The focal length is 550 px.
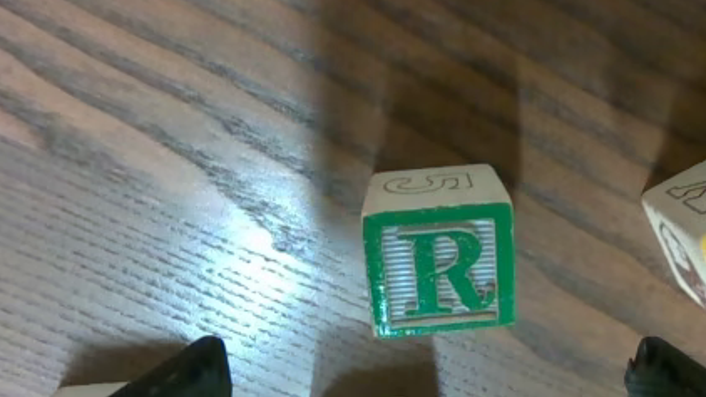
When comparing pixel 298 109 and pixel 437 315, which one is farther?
pixel 298 109

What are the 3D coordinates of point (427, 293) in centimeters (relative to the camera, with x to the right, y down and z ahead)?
(1.5, 1.9, 11.1)

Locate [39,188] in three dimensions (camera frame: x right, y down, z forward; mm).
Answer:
(-77, -3, 146)

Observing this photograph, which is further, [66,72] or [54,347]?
[54,347]

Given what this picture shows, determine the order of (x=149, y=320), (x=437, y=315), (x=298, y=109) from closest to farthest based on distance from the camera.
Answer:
(x=437, y=315), (x=298, y=109), (x=149, y=320)

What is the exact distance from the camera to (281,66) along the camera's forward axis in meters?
0.131

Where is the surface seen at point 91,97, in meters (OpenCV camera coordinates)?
(-0.062, -0.024, 0.138)

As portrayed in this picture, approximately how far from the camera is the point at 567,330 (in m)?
0.143

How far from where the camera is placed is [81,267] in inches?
5.96

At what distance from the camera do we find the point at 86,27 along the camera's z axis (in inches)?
5.23

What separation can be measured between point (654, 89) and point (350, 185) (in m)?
0.078

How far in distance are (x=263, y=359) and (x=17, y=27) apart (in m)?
0.101

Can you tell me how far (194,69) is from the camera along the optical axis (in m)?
0.133

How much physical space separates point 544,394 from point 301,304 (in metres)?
0.073

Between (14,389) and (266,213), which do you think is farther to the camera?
(14,389)

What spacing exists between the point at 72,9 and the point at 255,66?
4.3cm

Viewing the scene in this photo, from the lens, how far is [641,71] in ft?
0.398

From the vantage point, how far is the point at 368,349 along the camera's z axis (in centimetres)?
15.1

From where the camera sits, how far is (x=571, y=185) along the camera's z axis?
0.131 metres

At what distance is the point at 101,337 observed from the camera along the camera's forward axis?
0.516 ft

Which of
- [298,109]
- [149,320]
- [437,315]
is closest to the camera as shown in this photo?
[437,315]

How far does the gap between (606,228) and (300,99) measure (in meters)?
0.084

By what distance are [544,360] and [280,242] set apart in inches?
3.12
